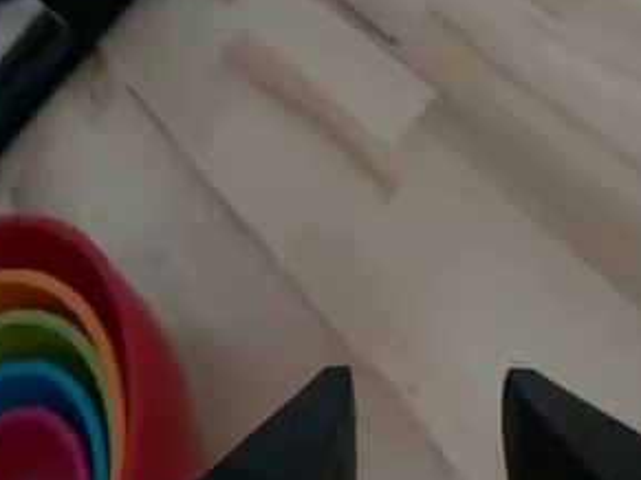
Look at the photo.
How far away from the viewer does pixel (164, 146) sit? The camera is 517 millimetres from pixel (164, 146).
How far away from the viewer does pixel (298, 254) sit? The camera is 418 millimetres from pixel (298, 254).
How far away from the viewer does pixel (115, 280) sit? The camera is 338 millimetres from pixel (115, 280).
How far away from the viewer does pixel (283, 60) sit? The camera is 487 millimetres from pixel (283, 60).
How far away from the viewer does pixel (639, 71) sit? The camera is 350 millimetres from pixel (639, 71).
